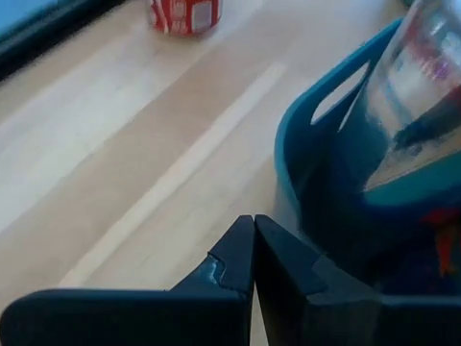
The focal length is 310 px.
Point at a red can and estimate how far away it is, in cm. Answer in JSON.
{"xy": [180, 17], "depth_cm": 23.6}
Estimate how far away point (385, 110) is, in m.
0.085
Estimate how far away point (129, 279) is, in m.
0.168
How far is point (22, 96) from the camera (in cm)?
22.3
